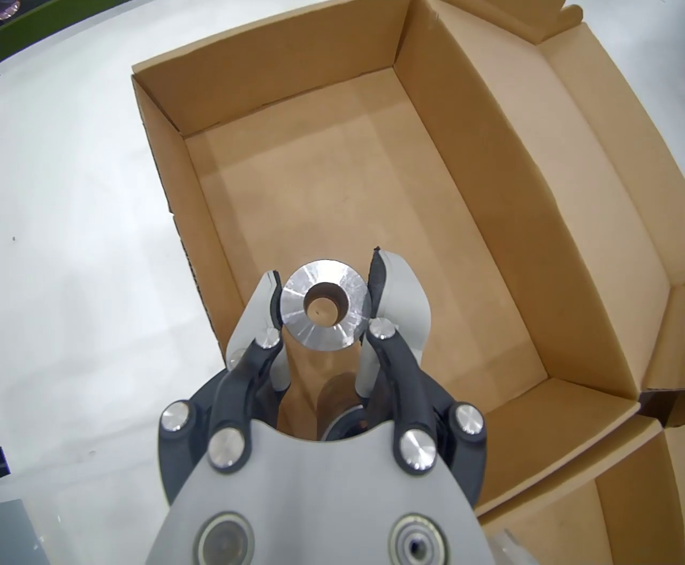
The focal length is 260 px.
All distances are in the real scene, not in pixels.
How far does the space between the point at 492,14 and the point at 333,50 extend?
141 millimetres

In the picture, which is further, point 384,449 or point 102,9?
point 102,9

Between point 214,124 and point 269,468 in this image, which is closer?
point 269,468

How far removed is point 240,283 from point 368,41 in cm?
21.8

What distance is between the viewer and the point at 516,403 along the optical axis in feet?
0.60

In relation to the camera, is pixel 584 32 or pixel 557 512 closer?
pixel 557 512

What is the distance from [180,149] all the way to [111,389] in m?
0.19

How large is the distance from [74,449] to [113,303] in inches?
4.58

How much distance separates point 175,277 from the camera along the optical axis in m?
0.20

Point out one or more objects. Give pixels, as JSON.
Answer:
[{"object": "silver metal ring", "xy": [349, 300]}]

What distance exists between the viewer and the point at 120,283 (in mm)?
200

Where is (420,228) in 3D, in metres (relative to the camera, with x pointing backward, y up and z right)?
(-0.206, 0.035, 0.070)

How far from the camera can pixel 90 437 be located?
0.18 m

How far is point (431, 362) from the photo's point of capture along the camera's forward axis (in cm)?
19.1

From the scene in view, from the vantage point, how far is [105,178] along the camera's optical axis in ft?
0.70

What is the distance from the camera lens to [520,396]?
0.19 meters

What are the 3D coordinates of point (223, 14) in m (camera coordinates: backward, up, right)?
(-0.237, 0.257, -0.107)

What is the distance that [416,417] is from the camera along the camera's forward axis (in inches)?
2.47
